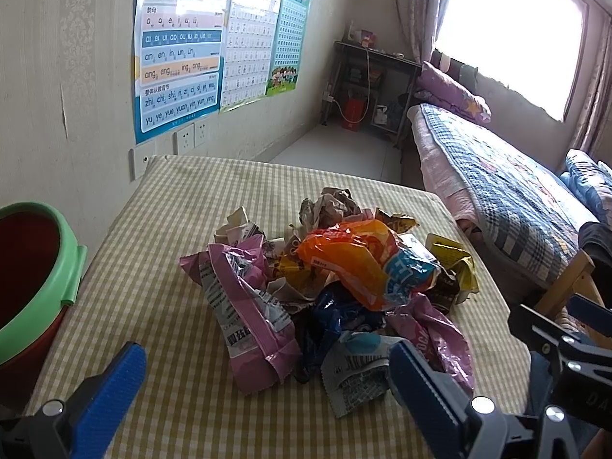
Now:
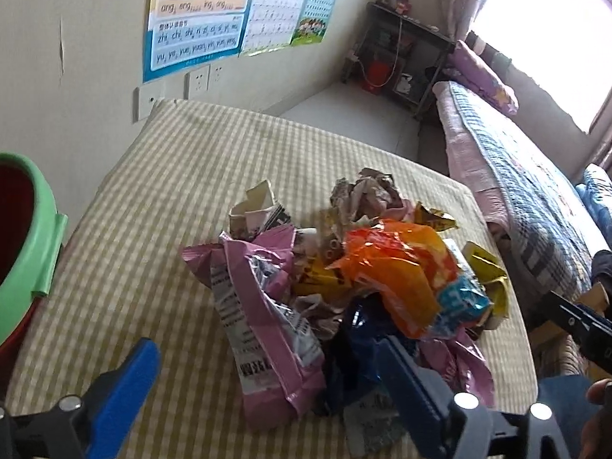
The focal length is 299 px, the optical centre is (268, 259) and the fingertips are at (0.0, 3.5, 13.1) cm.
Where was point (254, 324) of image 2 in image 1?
[233, 299]
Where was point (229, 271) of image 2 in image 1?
[212, 266]
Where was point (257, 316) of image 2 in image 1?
[235, 295]
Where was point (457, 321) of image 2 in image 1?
[408, 286]
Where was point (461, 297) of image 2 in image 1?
[405, 265]
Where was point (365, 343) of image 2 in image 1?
[328, 312]
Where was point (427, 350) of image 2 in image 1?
[396, 323]
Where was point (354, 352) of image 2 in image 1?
[320, 321]
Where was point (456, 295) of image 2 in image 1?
[401, 264]
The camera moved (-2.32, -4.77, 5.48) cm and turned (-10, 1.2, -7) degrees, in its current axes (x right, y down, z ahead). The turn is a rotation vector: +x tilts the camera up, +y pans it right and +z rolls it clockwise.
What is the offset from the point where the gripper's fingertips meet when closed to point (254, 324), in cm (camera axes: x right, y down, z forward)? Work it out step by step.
In image 1: (233, 299)
Lens distortion: small
With the camera's turn undone = (233, 299) rotated by (10, -1.2, 7) degrees = (225, 242)
Disparity in y = 242 − 324 = -82 px
Pixels from centre = 242 − 259 = -17 px
Depth = (focal length × move down − pixels from centre × move ahead) / disparity = (299 × (-4.77) − (-17) × 5.48) / (-82) = (-1426.23 − (-93.16)) / (-82) = -1333.07 / (-82) = 16.3 cm
Right of the camera = (x − centre x) × depth / focal length = (254 − 268) × 16.3 / 299 = -0.8 cm
Down from the camera = (y − centre y) × depth / focal length = (324 − 259) × 16.3 / 299 = 3.5 cm
From the fingertips = (right, down, depth) − fingertips = (-0.8, 3.5, 16.3) − (0.0, 3.5, 13.1) = (-0.8, 0.0, 3.2) cm
If I closed now, would that point be between the fingertips? no
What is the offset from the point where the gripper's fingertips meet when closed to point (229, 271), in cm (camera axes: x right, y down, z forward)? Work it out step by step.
In image 1: (212, 266)
Lens distortion: small
With the camera's turn undone = (212, 266) rotated by (10, -1.2, 7) degrees = (207, 206)
Disparity in y = 206 − 271 = -65 px
Pixels from centre = 206 − 259 = -53 px
Depth = (focal length × move down − pixels from centre × move ahead) / disparity = (299 × (-4.77) − (-53) × 5.48) / (-65) = (-1426.23 − (-290.44)) / (-65) = -1135.79 / (-65) = 17.5 cm
Right of the camera = (x − centre x) × depth / focal length = (229 − 268) × 17.5 / 299 = -2.3 cm
Down from the camera = (y − centre y) × depth / focal length = (271 − 259) × 17.5 / 299 = 0.7 cm
From the fingertips = (right, down, depth) − fingertips = (-2.3, 0.7, 17.5) − (0.0, 3.5, 13.1) = (-2.3, -2.8, 4.4) cm
If I closed now, would that point be between the fingertips? no
